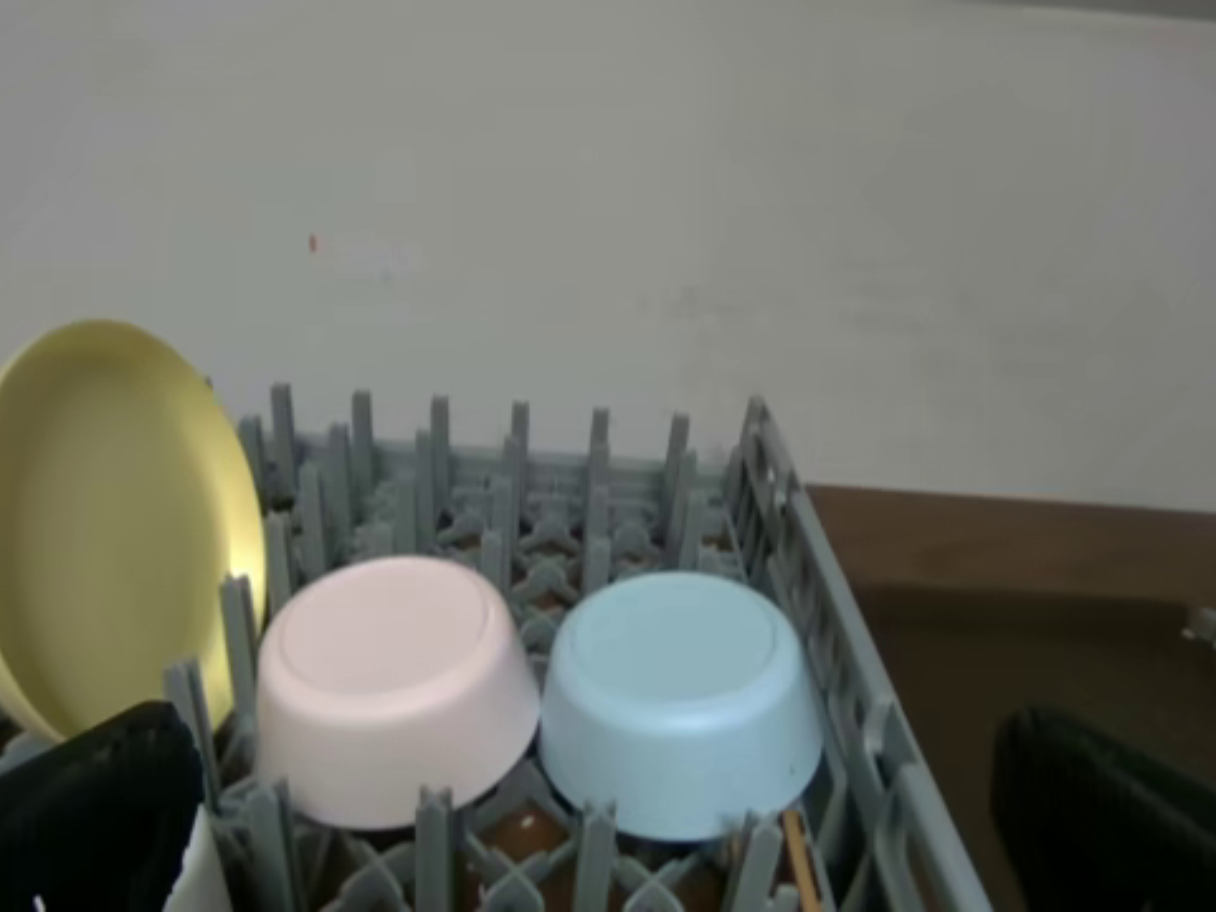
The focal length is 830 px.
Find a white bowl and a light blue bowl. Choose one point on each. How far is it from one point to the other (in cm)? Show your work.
White bowl: pixel (393, 675), depth ≈ 29.9 cm
Light blue bowl: pixel (682, 720), depth ≈ 28.8 cm
Offset in the image plane ≈ 10.5 cm
Depth offset = 29.9 - 28.8 = 1.1 cm
Straight-line distance = √(offset in the image plane² + depth offset²) = √(10.5² + 1.1²) = 10.6 cm
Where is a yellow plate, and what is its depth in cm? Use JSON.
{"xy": [97, 515], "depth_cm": 34.5}
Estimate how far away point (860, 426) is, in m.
0.656
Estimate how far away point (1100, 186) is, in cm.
57.6
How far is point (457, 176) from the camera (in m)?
0.578
